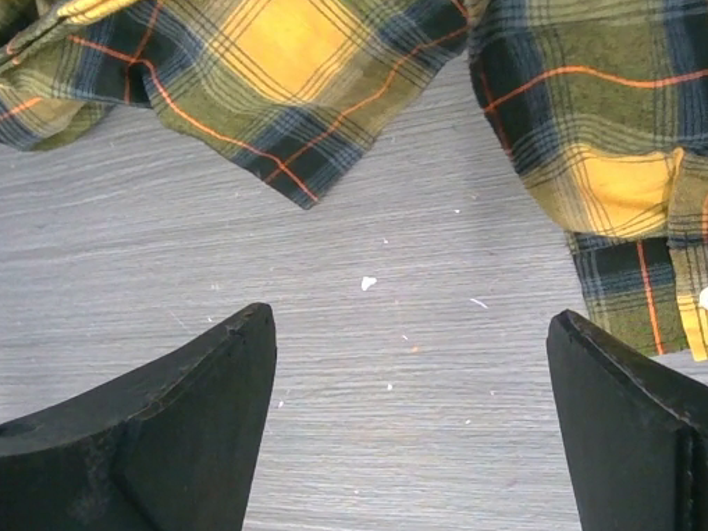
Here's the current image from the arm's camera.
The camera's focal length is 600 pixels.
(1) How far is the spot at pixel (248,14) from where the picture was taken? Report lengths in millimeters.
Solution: 262 mm
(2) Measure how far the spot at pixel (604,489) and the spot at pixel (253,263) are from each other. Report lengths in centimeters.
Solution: 29.5 cm
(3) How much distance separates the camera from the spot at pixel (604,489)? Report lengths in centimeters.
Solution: 10.3 cm
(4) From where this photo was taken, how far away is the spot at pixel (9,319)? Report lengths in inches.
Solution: 19.0 in
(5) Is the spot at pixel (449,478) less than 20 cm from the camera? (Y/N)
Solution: N
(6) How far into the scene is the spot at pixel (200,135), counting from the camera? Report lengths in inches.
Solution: 12.2 in
